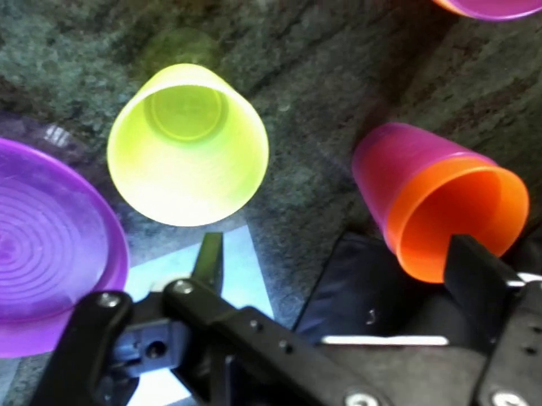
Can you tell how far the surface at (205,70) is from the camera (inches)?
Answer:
Estimated at 9.9 in.
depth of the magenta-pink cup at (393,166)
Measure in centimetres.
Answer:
Approximately 25.0 cm.
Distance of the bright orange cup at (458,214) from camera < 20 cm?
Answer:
no
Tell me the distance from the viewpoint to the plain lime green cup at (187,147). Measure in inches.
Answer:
Roughly 11.0 in.
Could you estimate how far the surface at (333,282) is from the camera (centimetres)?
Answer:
The surface at (333,282) sits about 37.1 cm away.
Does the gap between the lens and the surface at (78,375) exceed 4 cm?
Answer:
yes
